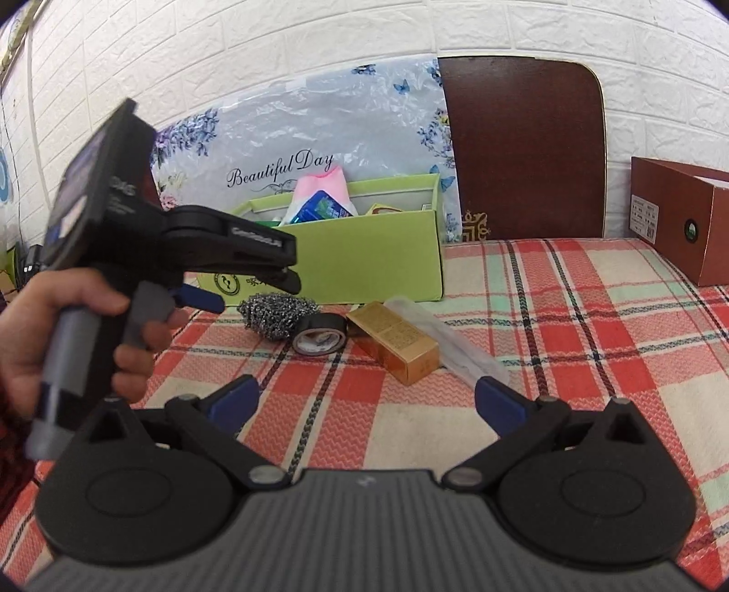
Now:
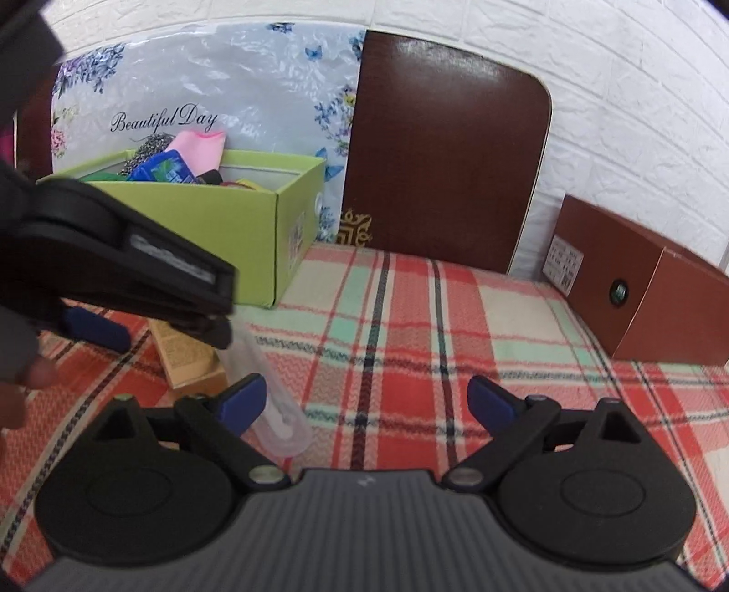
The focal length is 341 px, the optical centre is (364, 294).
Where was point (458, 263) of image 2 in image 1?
[563, 237]
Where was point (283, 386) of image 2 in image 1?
[476, 350]
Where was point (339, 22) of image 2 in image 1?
[410, 55]
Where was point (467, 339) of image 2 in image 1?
[589, 292]
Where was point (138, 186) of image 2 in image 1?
[309, 225]
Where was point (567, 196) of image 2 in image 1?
[633, 158]
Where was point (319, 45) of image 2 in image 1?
[404, 79]
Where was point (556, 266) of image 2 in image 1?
[639, 221]
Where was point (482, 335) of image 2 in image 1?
[599, 287]
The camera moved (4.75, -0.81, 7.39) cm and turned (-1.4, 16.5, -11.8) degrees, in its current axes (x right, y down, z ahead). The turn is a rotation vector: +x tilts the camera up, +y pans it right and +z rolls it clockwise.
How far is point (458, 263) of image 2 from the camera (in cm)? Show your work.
Match in image 1: (563, 237)
Lens distortion: too large to triangulate
Depth by eye ≈ 38.6 cm
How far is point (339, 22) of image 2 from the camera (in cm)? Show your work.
Match in image 1: (410, 55)
Lens distortion: too large to triangulate
Depth by eye ≈ 28.2 cm
